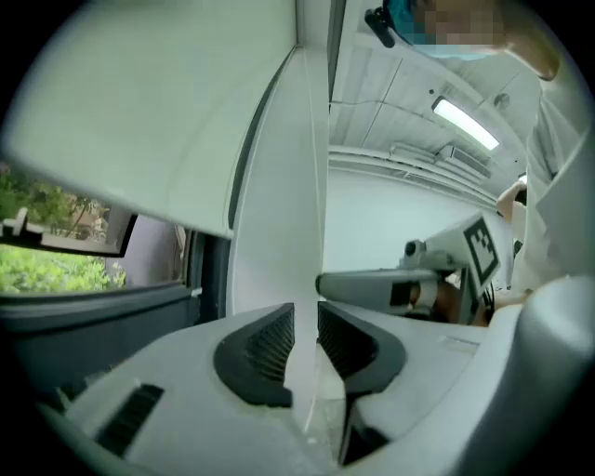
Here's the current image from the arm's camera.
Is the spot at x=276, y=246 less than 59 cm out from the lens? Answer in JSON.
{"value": true}

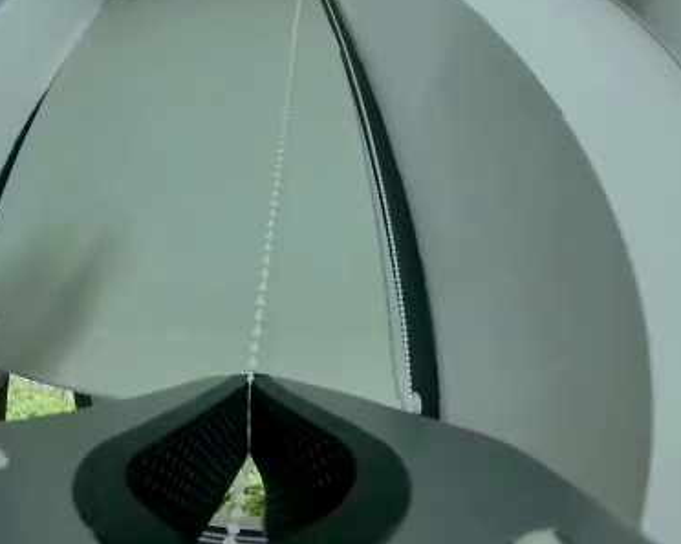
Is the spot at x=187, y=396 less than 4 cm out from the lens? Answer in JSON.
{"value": false}

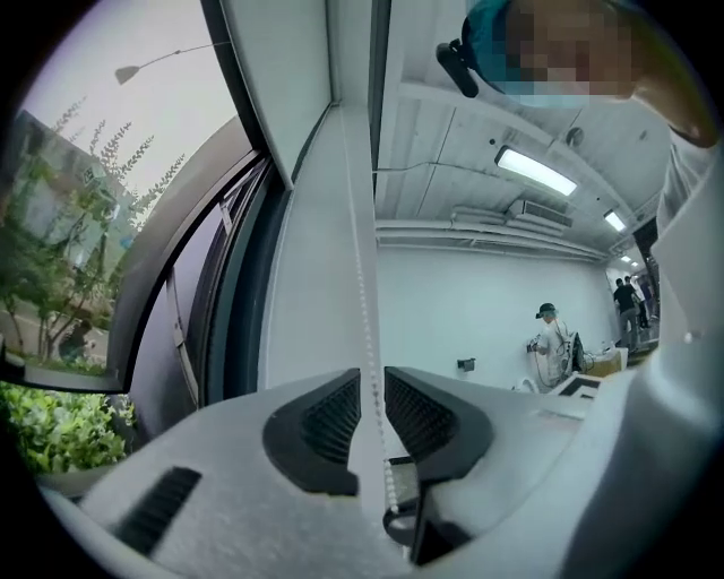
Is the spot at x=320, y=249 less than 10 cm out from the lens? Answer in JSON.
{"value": false}

